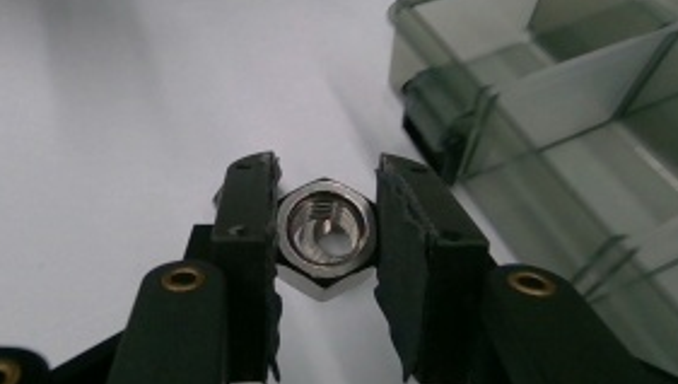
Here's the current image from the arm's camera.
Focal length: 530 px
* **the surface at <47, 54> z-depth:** 210 mm.
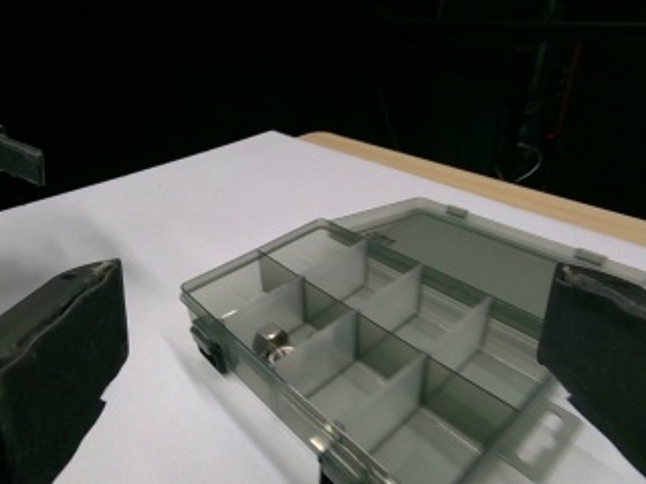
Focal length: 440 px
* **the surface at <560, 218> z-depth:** 449 mm.
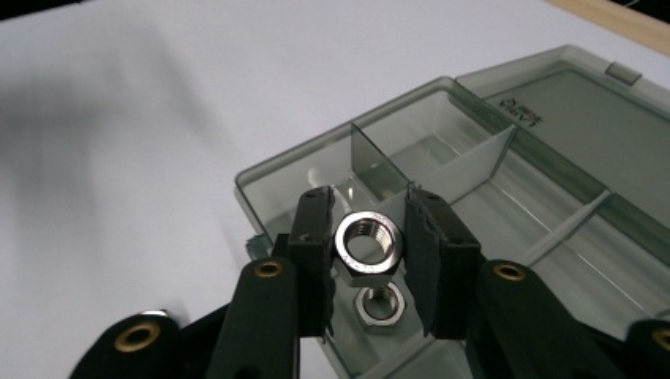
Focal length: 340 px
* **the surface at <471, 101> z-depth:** 186 mm.
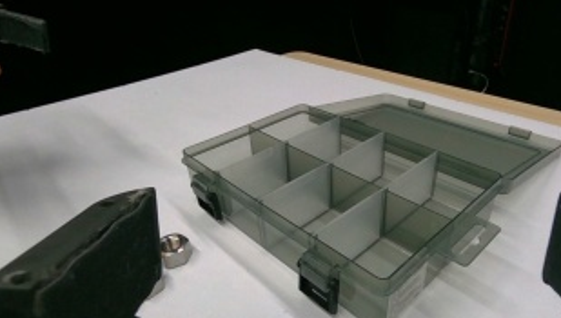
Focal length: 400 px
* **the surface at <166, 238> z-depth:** 270 mm.
